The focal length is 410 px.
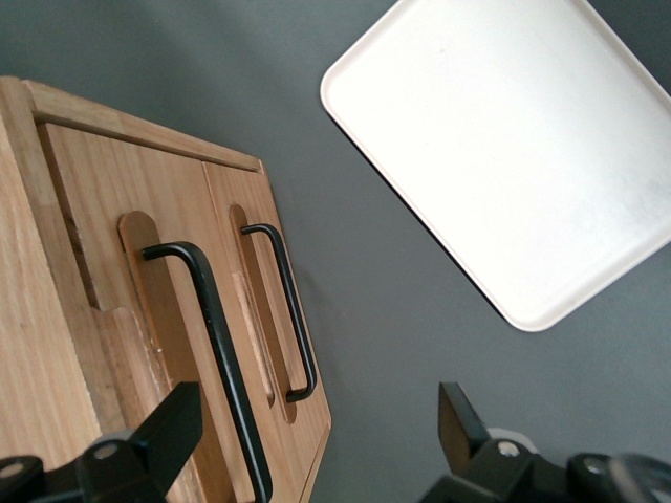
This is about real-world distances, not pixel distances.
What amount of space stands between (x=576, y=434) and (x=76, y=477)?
0.53m

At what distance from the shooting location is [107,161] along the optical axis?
0.21 m

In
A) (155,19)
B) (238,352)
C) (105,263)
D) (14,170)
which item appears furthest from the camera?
(155,19)

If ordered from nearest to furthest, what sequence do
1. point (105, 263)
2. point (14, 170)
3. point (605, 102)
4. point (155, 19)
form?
1. point (14, 170)
2. point (105, 263)
3. point (605, 102)
4. point (155, 19)

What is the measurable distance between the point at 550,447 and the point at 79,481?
1.736 feet

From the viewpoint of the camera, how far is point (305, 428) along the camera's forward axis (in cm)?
41.3

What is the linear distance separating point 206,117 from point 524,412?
52.2 cm

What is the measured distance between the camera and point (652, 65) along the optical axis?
41.1 centimetres

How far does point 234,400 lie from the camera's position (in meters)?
0.22

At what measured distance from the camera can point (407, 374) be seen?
49.3 cm

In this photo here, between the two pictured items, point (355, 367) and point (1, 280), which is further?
point (355, 367)

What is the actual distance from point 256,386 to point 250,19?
40.7 centimetres

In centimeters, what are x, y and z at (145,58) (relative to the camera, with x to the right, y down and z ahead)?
(-24.0, -23.8, 49.1)

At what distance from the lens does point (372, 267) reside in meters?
0.48

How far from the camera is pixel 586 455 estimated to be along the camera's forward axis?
0.304 feet

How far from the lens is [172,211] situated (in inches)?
10.40

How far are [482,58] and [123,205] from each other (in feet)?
1.29

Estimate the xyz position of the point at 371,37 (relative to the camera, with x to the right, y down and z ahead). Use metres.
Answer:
(0.034, -0.238, 0.445)

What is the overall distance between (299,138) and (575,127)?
30.3 cm

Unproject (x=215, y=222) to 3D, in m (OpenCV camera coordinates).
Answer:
(-0.100, -0.023, 0.321)

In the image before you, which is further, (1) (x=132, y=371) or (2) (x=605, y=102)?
(2) (x=605, y=102)

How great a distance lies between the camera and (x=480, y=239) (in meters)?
0.46
